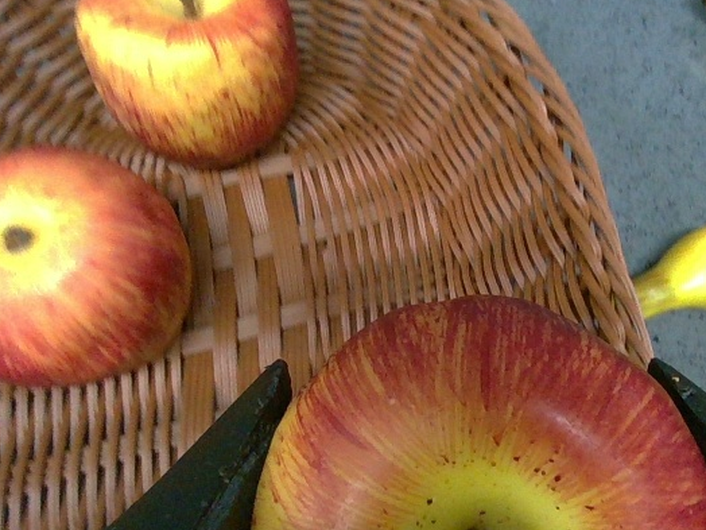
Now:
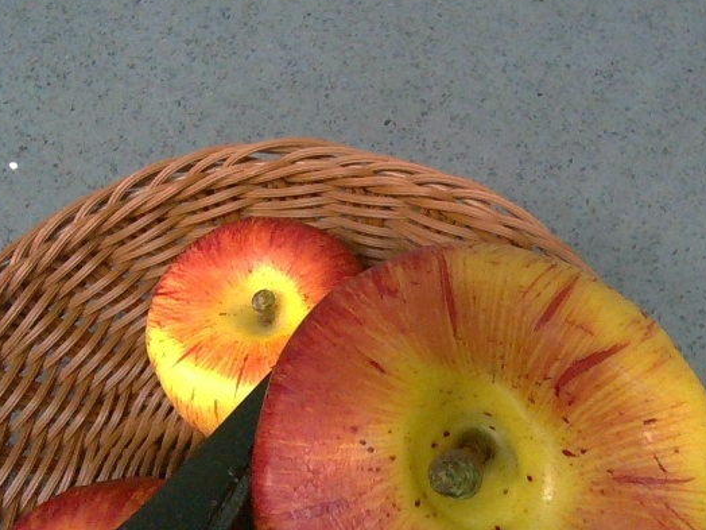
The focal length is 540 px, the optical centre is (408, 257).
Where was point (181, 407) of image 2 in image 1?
[116, 74]
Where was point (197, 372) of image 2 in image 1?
[129, 36]
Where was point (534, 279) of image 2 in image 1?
moved
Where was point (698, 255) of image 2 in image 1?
[581, 37]
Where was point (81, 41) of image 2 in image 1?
out of view
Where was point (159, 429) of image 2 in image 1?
hidden
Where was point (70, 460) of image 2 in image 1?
hidden
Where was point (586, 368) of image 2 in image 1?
moved
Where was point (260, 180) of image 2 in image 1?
out of view
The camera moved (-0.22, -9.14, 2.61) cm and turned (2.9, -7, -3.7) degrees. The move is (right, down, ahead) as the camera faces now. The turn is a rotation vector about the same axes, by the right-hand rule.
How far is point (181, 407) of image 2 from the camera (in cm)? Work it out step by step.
In image 1: (116, 74)
Lens distortion: small
Corrected for the turn = (116, 74) rotated by (-2.9, 7, 3.7) degrees = (211, 98)
Shift in y = 98 - 407 = -309 px
Pixels from centre = 98 - 257 = -159 px
Depth = (focal length * move down - pixels from centre * move ahead) / shift = (540 * (-9.14) - (-159) * 2.61) / (-309) = (-4935.6 - (-414.99)) / (-309) = -4520.61 / (-309) = 14.6 cm
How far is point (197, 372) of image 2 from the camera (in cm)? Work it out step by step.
In image 1: (129, 36)
Lens distortion: small
Corrected for the turn = (129, 36) rotated by (-2.9, 7, 3.7) degrees = (225, 63)
Shift in y = 63 - 372 = -309 px
Pixels from centre = 63 - 257 = -194 px
Depth = (focal length * move down - pixels from centre * move ahead) / shift = (540 * (-9.14) - (-194) * 2.61) / (-309) = (-4935.6 - (-506.34)) / (-309) = -4429.26 / (-309) = 14.3 cm
